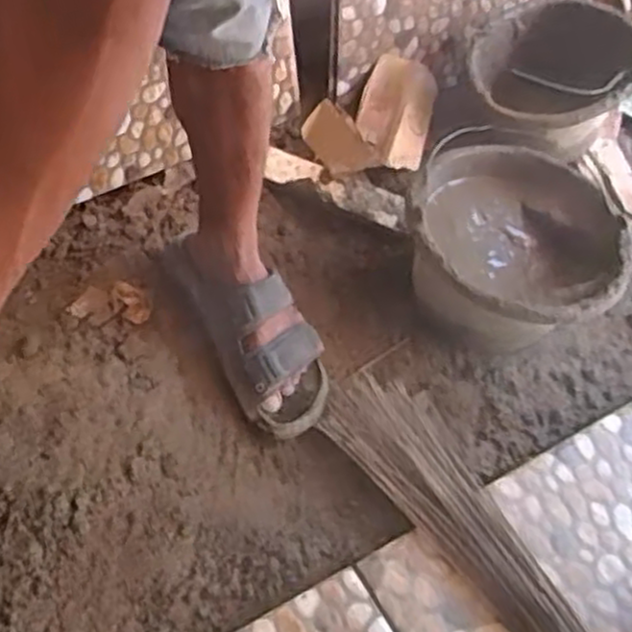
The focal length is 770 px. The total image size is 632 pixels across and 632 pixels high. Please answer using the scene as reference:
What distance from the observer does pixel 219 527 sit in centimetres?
77.5

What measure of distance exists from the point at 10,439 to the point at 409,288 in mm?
510

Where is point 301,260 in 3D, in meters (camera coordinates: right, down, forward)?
(-0.024, -0.074, 1.014)

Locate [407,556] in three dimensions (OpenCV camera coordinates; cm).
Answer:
(7.6, 22.0, 78.3)

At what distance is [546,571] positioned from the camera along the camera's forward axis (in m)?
0.803

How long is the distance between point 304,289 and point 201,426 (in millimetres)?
251

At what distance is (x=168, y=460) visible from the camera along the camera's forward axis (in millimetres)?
795

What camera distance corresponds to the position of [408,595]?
766 millimetres

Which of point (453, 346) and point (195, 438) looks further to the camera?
point (453, 346)

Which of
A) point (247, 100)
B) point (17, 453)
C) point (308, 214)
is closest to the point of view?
point (247, 100)

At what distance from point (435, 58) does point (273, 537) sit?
0.768 m

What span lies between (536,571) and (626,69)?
2.157ft

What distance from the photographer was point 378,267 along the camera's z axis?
101.6 cm

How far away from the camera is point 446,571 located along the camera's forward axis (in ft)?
2.565

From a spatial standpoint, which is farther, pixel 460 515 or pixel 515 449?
pixel 515 449

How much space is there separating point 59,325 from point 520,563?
0.513 meters

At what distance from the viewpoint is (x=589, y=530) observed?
2.803 feet

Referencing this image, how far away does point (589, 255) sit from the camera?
913 mm

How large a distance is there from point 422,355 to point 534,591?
0.276 meters

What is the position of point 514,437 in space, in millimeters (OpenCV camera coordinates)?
(202, 125, 912)

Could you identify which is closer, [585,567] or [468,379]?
[585,567]

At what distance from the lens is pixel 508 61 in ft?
3.664

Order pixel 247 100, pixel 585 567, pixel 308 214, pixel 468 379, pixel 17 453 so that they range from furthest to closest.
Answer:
pixel 308 214 > pixel 468 379 > pixel 585 567 > pixel 17 453 > pixel 247 100
